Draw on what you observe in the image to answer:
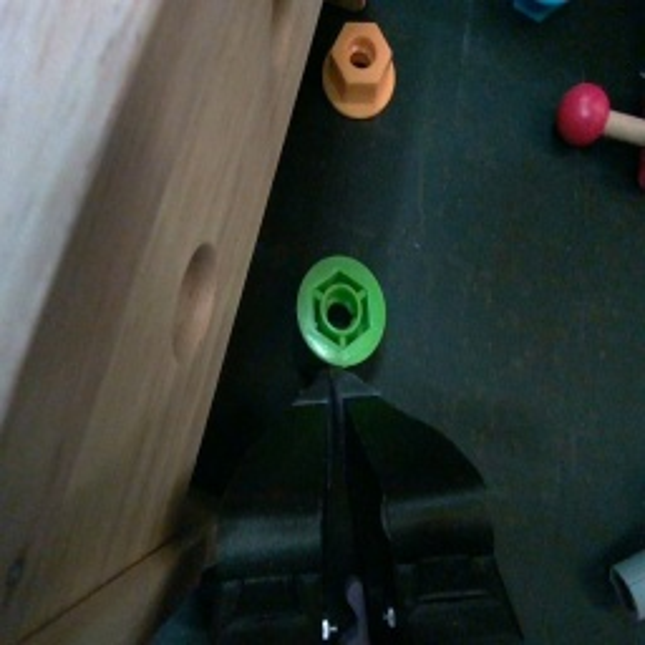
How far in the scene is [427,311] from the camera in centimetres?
16.7

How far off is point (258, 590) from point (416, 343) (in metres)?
0.112

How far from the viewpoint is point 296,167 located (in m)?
0.178

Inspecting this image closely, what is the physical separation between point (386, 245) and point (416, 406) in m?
0.053

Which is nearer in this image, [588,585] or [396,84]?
[588,585]

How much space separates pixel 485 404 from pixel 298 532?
11.5 centimetres

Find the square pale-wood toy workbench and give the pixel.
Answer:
[102, 228]

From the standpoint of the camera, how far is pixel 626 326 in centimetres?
16.7

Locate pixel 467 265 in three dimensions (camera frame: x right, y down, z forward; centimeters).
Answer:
(6.2, -1.9, 17.1)

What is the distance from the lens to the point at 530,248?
0.566 ft

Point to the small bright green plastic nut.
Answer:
[338, 306]

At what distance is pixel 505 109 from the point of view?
0.604 feet

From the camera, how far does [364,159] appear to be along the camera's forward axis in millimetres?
179

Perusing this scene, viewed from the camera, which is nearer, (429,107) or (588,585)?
(588,585)

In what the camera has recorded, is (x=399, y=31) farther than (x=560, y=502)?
Yes

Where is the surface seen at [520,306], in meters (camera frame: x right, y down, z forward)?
(0.084, -0.006, 0.168)

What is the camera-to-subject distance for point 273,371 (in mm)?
163

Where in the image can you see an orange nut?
(359,71)

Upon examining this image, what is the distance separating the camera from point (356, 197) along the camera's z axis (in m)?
0.176

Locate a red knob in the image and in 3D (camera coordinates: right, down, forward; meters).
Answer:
(588, 112), at (0.114, -0.069, 0.169)
